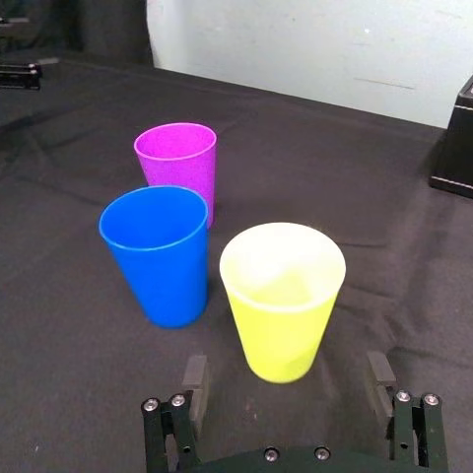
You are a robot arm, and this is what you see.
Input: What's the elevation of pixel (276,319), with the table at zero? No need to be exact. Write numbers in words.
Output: Eight centimetres
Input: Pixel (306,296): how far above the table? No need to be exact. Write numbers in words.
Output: Four centimetres
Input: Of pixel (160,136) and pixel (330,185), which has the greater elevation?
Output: Pixel (160,136)
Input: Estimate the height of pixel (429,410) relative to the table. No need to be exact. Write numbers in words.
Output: Nine centimetres
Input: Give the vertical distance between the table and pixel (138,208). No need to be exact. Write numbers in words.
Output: Seven centimetres
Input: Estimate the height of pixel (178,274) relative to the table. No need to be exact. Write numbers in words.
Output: Six centimetres
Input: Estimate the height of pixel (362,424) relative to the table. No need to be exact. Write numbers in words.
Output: Zero centimetres
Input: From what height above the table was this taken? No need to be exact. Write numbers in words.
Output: Twenty-two centimetres
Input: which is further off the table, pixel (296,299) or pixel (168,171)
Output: Pixel (168,171)
